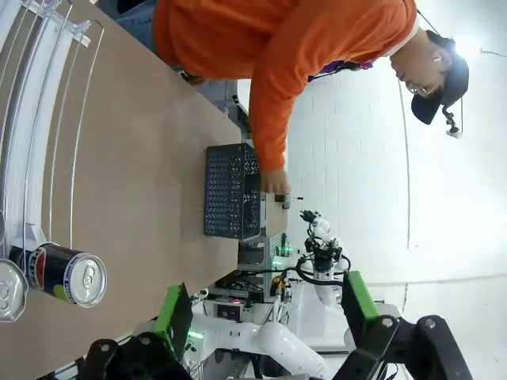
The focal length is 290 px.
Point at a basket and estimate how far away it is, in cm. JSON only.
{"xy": [233, 173], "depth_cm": 84.3}
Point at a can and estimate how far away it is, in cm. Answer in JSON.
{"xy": [71, 275], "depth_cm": 22.3}
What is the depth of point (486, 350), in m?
3.50
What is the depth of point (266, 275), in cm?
271.8
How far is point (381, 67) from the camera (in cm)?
439.1
